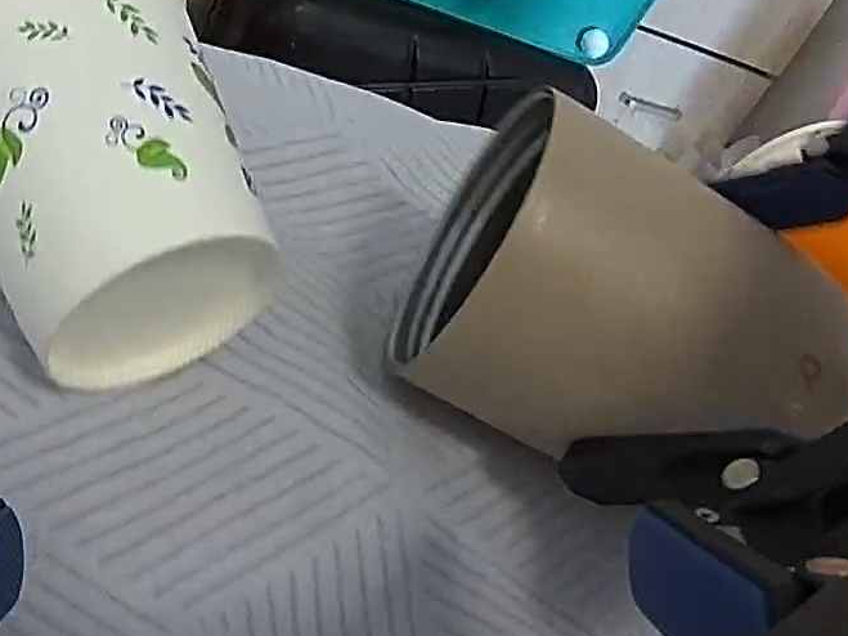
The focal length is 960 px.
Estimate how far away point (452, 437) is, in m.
0.232
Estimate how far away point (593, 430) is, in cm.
20.7
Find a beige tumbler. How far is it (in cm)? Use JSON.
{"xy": [588, 294], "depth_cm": 19.5}
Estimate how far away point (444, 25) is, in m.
0.801
